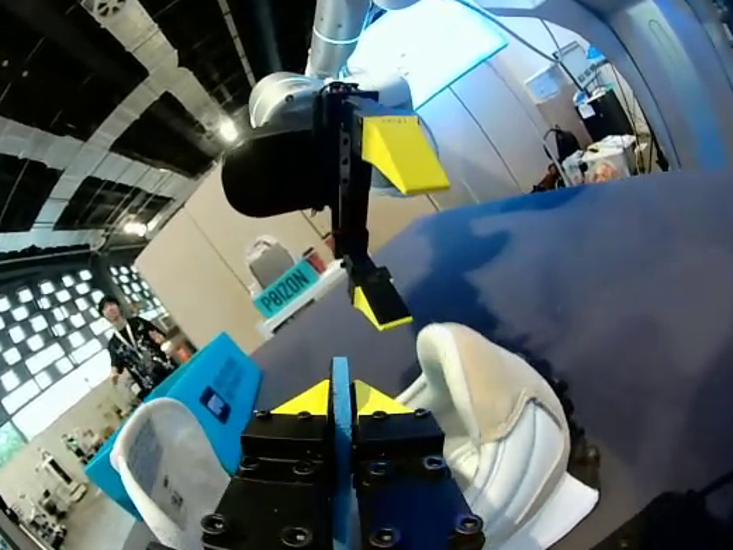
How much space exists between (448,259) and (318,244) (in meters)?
1.824

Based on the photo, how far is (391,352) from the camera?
368 mm

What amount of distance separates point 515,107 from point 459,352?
2855mm

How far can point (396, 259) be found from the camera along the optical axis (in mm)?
751

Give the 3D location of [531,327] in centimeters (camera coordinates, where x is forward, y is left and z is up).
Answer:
(23.1, -14.6, -4.6)

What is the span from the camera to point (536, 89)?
82.74 inches

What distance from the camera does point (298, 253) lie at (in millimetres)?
2262

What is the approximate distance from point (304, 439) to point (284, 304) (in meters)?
1.713

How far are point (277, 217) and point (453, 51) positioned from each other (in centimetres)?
174.8

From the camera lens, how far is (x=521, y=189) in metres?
2.312

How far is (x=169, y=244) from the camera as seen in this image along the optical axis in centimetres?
218.7

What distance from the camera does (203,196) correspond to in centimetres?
211.6

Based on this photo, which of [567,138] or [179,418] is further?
[567,138]

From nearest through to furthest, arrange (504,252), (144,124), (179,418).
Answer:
(179,418)
(504,252)
(144,124)

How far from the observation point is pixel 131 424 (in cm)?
7.6

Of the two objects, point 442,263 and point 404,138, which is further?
point 442,263

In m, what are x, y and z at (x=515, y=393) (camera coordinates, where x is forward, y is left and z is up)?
(0.079, -0.047, -0.036)

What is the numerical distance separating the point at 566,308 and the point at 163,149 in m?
6.943

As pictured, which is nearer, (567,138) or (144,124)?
(567,138)

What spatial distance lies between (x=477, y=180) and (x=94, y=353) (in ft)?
27.132

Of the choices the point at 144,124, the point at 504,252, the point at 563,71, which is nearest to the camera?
the point at 504,252

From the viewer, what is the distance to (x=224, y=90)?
4.606 m

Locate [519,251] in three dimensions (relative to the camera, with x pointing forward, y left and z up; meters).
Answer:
(0.354, -0.202, 0.030)
